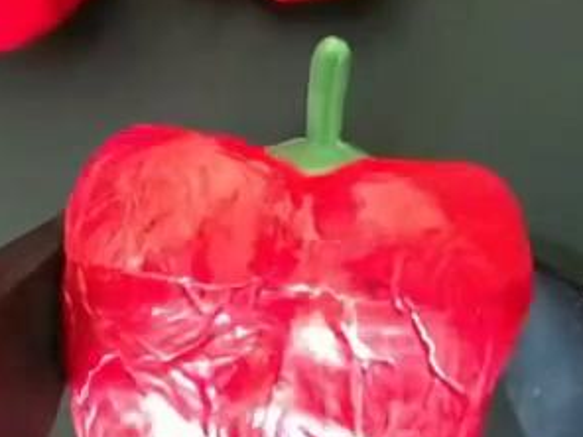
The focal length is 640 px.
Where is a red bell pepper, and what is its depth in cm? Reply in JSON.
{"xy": [300, 288], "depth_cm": 7.5}
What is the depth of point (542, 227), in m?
0.135
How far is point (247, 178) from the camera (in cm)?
8.3
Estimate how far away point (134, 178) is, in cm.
8.5
